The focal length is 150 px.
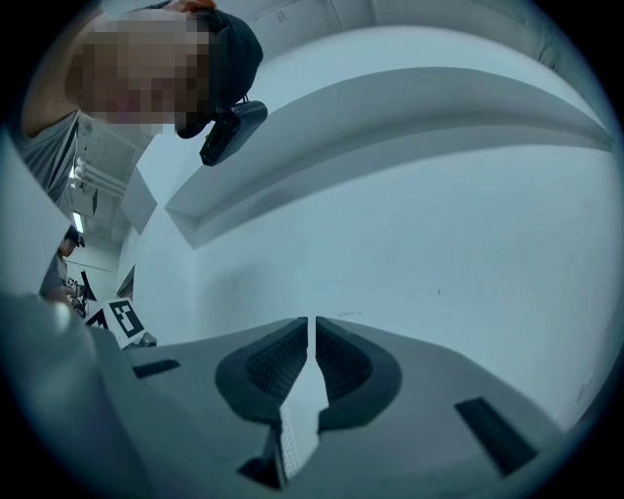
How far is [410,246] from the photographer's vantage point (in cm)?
24.5

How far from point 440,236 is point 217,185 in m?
0.633

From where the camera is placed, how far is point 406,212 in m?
0.261

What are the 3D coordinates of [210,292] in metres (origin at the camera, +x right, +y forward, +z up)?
(-0.343, 0.433, -0.153)

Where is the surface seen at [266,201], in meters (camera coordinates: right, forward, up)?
(-0.131, 0.416, 0.139)

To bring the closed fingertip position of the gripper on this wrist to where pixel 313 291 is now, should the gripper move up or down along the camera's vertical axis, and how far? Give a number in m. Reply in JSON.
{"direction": "down", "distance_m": 0.038}

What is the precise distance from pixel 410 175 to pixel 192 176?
60.6cm

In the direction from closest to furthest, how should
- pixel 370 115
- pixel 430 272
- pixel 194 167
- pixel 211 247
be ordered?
pixel 430 272, pixel 370 115, pixel 194 167, pixel 211 247

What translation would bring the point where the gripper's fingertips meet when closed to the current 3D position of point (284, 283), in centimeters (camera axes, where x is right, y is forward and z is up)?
(-5.4, 22.4, -2.8)

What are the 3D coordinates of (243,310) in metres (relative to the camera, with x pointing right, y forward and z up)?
(-0.183, 0.361, -0.169)

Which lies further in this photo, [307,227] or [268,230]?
[268,230]

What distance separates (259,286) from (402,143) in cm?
51.5

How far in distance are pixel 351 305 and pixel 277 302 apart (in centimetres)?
16.8

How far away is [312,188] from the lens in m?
0.362

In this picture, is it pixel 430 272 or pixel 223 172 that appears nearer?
pixel 430 272

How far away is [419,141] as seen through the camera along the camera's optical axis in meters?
0.275

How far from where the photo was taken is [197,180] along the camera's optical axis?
15.20 inches

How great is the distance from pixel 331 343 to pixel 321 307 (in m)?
0.213

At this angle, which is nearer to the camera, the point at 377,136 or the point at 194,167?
the point at 377,136

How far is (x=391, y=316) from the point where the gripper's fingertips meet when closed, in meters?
0.208

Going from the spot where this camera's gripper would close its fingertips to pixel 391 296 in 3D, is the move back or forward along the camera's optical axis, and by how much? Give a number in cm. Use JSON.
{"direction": "forward", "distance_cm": 13.3}

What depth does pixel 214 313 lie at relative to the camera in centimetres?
40.7

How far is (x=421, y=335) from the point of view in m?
0.201

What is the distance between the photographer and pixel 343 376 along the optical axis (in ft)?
0.217

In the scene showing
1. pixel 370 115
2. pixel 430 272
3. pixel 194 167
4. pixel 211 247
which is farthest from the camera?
pixel 211 247

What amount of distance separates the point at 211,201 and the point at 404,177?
637 millimetres

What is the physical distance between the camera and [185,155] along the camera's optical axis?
0.470 m
